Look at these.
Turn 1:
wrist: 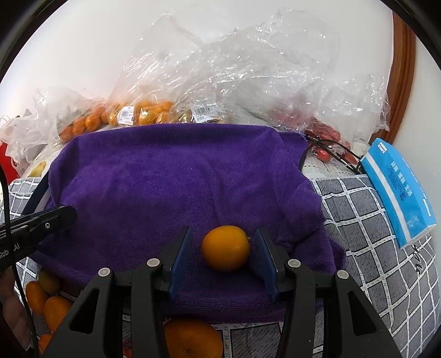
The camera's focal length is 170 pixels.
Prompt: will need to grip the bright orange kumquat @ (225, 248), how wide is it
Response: 34 millimeters

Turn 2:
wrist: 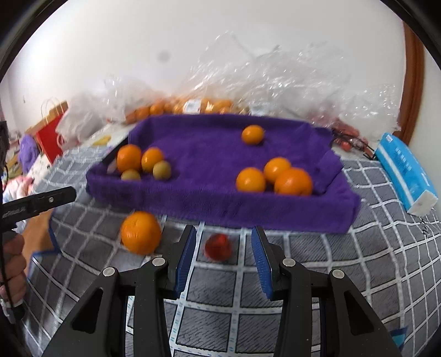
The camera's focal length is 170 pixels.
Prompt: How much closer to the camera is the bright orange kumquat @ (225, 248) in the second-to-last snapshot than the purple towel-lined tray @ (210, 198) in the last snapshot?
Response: 47 millimeters

